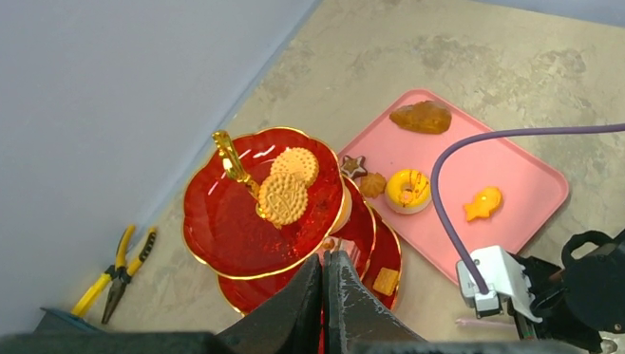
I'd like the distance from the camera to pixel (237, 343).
~71 millimeters.
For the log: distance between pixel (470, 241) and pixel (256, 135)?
~327 millimeters.
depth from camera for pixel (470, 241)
~544 millimeters.
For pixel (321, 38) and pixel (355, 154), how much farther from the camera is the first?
~166 millimeters.
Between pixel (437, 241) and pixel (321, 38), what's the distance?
~488 millimeters.
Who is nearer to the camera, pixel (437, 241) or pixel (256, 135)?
Pixel (256, 135).
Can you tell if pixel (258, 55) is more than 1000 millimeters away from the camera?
No.
